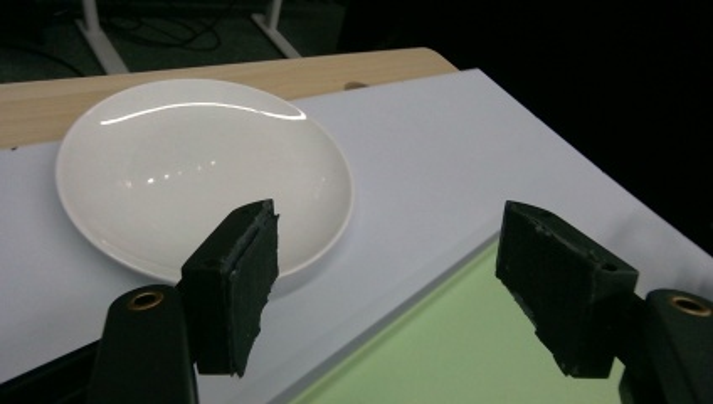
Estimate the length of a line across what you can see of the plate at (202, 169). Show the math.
Real size ≈ 20.1 cm
Edge pixels: (58, 187), (348, 170)
Size in the image = √((348 − 58)² + (187 − 170)²) = 290 px
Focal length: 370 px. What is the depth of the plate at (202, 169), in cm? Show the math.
Distance from the camera = focal length × real size ÷ size in the image = 370 × 20.1 ÷ 290 = 25.6 cm
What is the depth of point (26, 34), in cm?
132.9
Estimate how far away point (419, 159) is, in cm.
39.6
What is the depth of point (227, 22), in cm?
178.5
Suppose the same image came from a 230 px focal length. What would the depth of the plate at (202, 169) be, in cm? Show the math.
Distance from the camera = focal length × real size ÷ size in the image = 230 × 20.1 ÷ 290 = 15.9 cm
